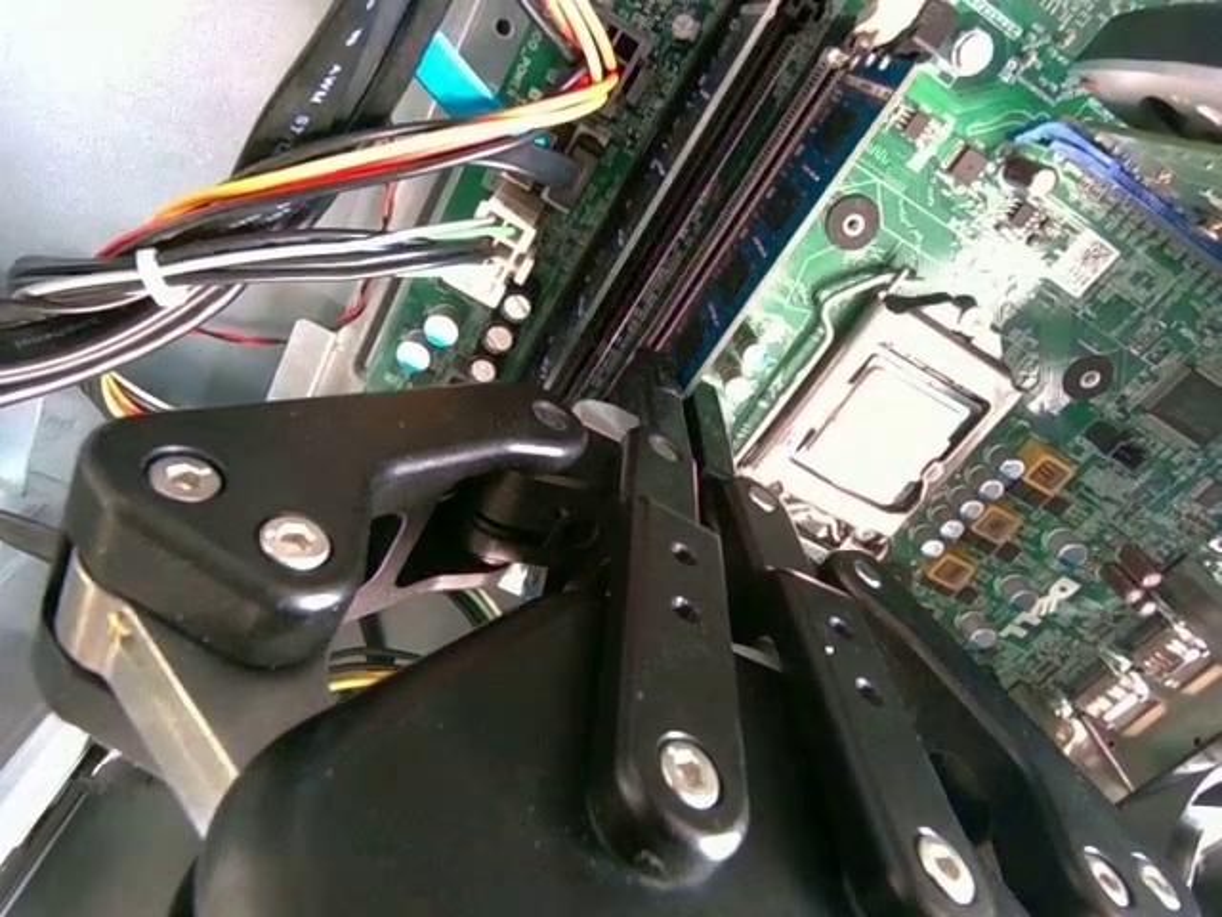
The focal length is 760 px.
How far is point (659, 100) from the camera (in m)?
0.15
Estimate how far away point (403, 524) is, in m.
0.10
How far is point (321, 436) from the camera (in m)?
0.09
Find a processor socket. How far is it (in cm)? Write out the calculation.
Position in the image: (902, 405)
Edges: (810, 503), (959, 337)
Apparent size = sqrt((959 - 810)**2 + (503 - 337)**2) = 223 px
Real size ~ 5.4 cm
Depth = focal length * real size / apparent size = 760 * 5.4 / 223 = 18.4 cm
